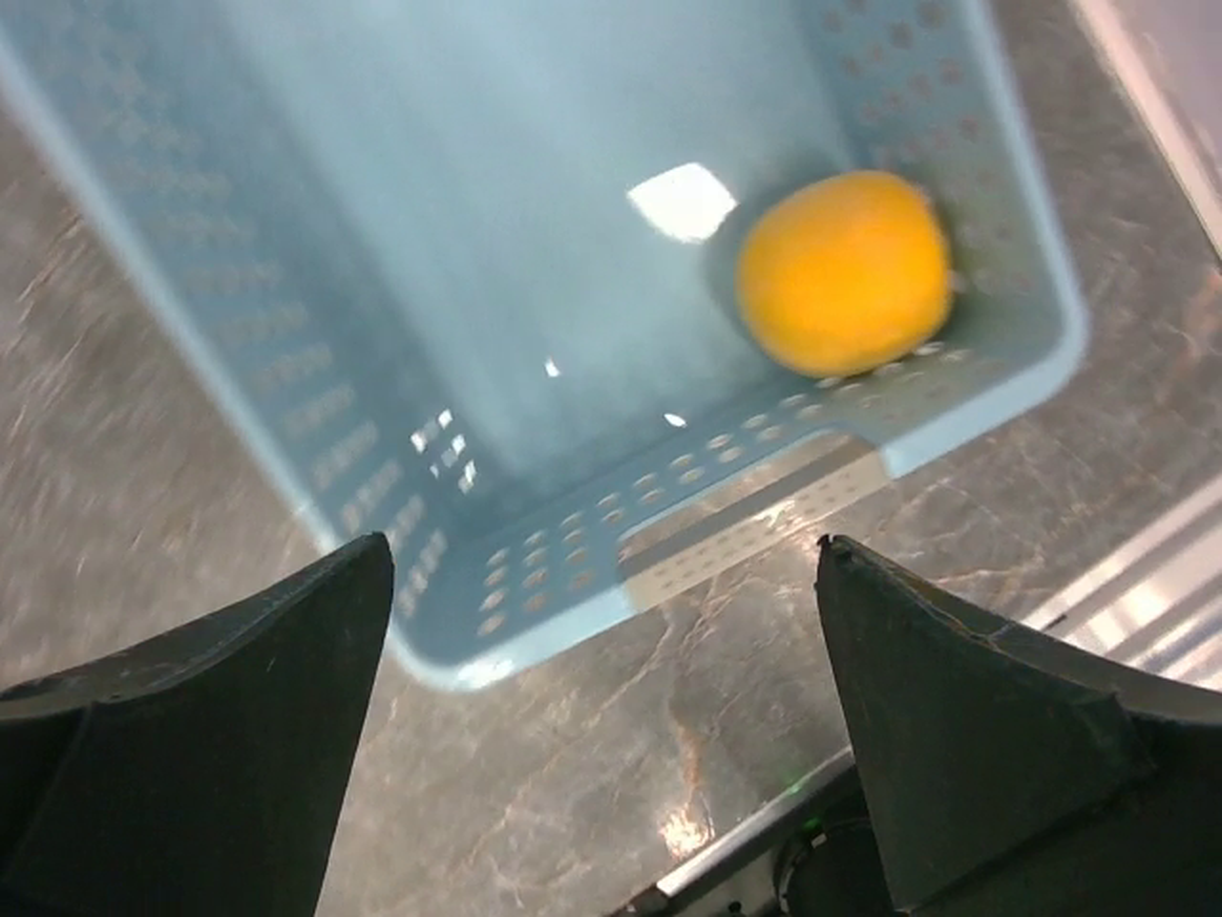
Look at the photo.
Estimate depth: the orange-yellow fruit located at x=844, y=274. No need to be exact.
about 8 inches

In this picture, how far from the camera is the light-blue basket located at x=384, y=287? No need to be exact.
about 10 inches

Is the breadth of the orange-yellow fruit located at x=844, y=274 smaller than 1.3 inches? (yes/no)
no

